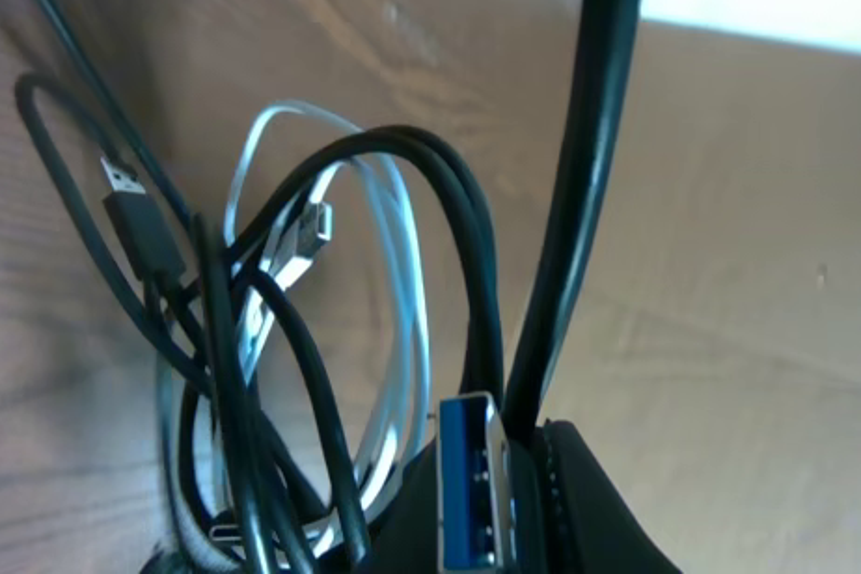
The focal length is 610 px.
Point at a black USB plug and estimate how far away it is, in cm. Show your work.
Pixel: (136, 218)
Opposite edges: (112, 165), (164, 279)
Size in pixels = sqrt((164 - 112)^2 + (279 - 165)^2) = 125 px
Real size ≈ 5.1 cm
Distance = focal length * real size / size in pixels = 610 * 5.1 / 125 = 24.9 cm
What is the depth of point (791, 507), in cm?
73.8
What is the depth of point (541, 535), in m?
0.062
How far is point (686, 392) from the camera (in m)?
0.797
